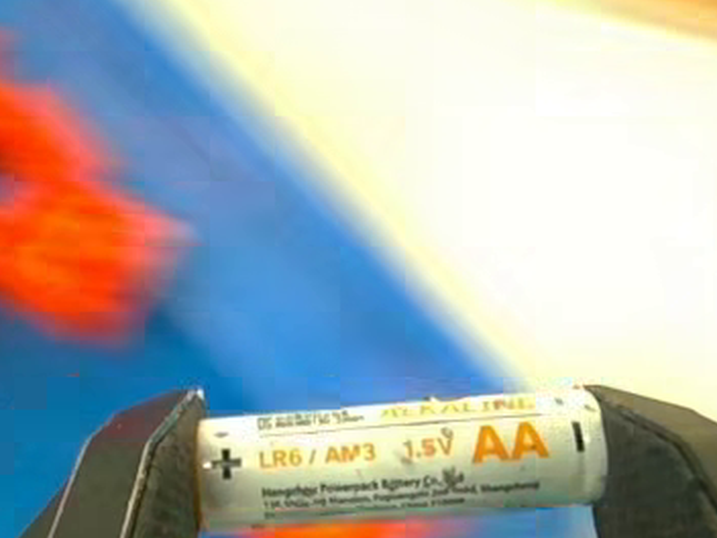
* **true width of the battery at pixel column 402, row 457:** 13mm
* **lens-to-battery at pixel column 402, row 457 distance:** 92mm
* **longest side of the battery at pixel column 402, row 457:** 46mm
